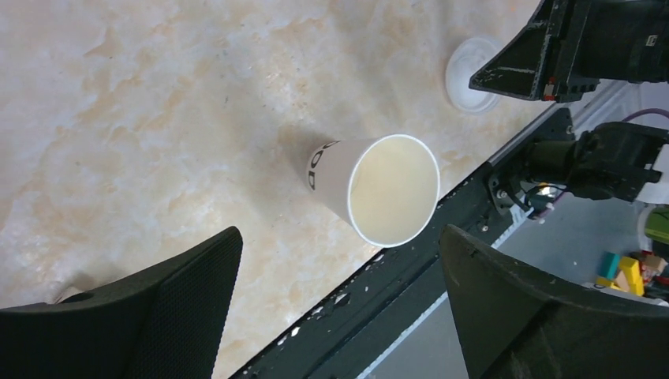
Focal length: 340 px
Are your fingers closer to the white lid at (475, 102) or the white paper cup at (372, 177)?
=> white paper cup
